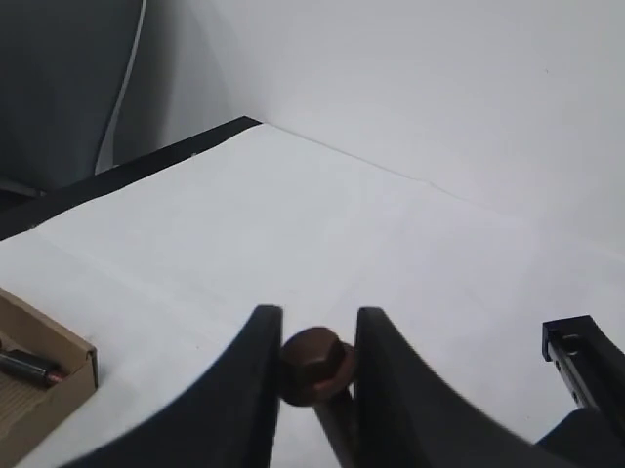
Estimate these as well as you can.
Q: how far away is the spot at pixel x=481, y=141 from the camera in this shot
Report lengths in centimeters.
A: 59.4
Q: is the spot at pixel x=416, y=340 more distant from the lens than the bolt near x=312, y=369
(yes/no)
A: yes
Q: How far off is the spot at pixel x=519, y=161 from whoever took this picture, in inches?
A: 22.9
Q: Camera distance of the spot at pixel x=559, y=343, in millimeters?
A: 191
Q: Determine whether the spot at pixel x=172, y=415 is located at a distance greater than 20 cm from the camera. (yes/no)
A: no
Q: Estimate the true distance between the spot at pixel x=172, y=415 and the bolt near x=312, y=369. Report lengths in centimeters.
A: 4.0
